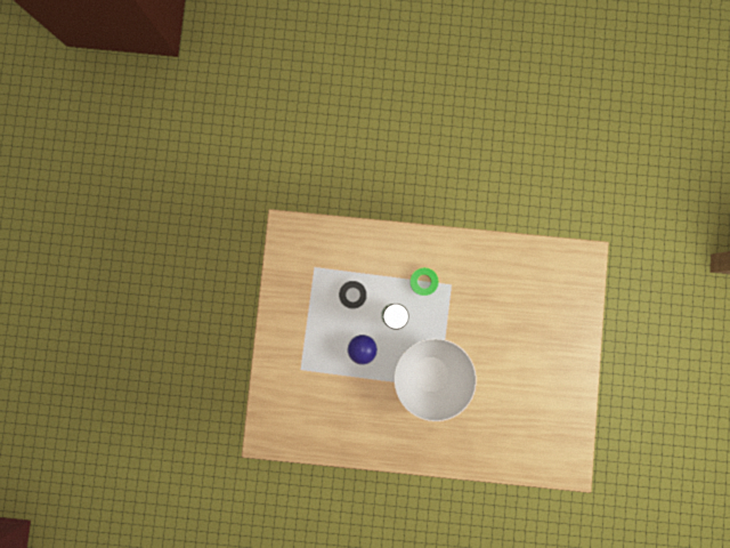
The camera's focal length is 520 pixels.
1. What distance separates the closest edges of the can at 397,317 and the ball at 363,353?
roughly 4.3 centimeters
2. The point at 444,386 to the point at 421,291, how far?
roughly 22.0 centimeters
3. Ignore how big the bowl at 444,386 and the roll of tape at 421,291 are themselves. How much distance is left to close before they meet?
roughly 10.6 centimeters
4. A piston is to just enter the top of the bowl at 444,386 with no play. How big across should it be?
roughly 16.9 centimeters
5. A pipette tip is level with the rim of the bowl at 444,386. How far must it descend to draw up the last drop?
roughly 8.4 centimeters
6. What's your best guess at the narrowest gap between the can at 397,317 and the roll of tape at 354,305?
roughly 4.4 centimeters
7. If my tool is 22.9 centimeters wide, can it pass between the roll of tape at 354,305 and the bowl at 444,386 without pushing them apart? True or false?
false
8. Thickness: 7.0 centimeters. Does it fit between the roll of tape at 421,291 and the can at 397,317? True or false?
false
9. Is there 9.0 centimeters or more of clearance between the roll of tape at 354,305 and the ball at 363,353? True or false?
false
